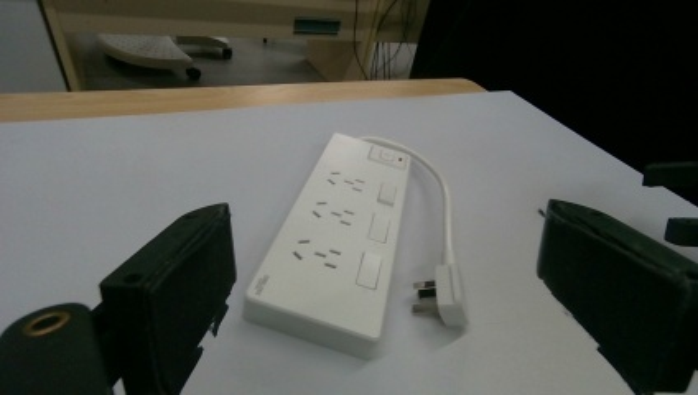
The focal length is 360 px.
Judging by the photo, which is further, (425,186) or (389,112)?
(389,112)

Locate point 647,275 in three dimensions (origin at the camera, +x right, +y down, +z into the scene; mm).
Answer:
(54, 14, 65)

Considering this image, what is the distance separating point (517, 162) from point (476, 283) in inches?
9.33

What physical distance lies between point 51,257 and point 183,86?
1.609 metres

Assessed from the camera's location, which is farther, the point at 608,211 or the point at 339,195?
the point at 608,211

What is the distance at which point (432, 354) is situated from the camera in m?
0.237

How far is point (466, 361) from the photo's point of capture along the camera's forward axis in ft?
0.781

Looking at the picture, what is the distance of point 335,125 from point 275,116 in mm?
71

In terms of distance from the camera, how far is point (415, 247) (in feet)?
1.012

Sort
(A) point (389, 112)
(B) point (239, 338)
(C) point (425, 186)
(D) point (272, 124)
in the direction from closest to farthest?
1. (B) point (239, 338)
2. (C) point (425, 186)
3. (D) point (272, 124)
4. (A) point (389, 112)

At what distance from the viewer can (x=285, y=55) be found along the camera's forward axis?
7.002 ft

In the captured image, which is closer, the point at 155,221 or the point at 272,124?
the point at 155,221

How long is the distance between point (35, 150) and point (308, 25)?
4.386 ft

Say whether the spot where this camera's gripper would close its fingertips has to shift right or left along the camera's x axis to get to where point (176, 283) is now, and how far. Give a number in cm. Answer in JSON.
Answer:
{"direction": "left", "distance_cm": 4.2}

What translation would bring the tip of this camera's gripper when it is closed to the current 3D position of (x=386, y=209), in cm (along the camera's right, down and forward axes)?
(2.1, 0.3, 18.6)

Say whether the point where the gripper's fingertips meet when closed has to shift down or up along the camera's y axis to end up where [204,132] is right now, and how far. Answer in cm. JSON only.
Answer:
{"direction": "up", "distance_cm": 7.5}

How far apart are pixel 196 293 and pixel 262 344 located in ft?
0.530

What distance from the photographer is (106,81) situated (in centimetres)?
154.0

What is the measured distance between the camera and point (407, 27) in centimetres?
167.1

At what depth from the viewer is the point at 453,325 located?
0.247m

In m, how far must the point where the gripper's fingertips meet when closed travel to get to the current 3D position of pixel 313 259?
0.140

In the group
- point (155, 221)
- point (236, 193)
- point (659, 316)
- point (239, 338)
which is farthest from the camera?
point (236, 193)

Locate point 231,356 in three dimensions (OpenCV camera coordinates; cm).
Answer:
(-6.9, 9.3, 20.9)

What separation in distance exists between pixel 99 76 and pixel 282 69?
2.799 feet

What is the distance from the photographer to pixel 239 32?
1.353m

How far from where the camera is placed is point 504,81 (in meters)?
1.181

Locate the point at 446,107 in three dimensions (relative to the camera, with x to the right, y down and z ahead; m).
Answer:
(0.148, -0.137, 0.543)
